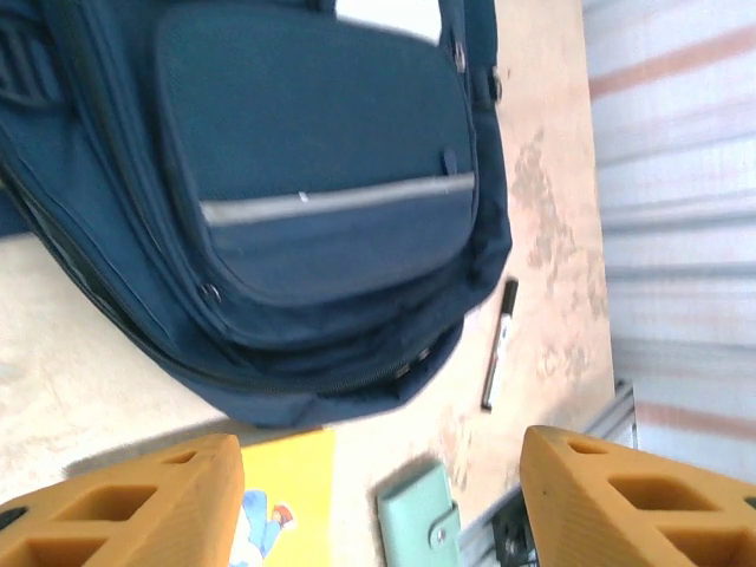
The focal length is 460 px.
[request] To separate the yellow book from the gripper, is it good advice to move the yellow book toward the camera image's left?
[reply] yes
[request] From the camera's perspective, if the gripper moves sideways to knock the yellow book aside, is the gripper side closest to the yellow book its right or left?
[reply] left
